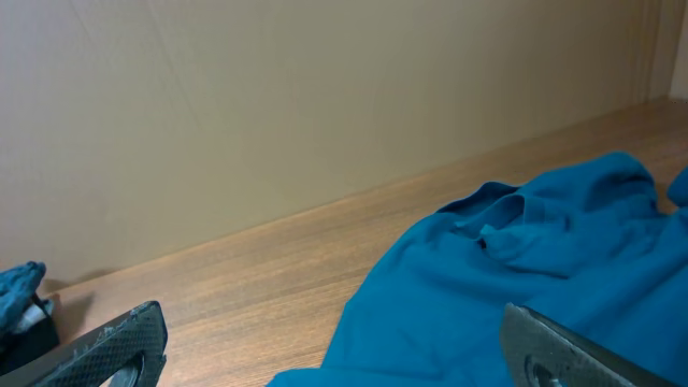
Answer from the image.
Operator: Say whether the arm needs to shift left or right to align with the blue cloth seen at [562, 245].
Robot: right
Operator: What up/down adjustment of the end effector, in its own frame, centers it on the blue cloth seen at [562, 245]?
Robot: 100 millimeters down
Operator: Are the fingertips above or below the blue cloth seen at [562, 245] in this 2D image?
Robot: below
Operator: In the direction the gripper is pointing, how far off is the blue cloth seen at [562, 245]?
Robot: approx. 191 millimeters
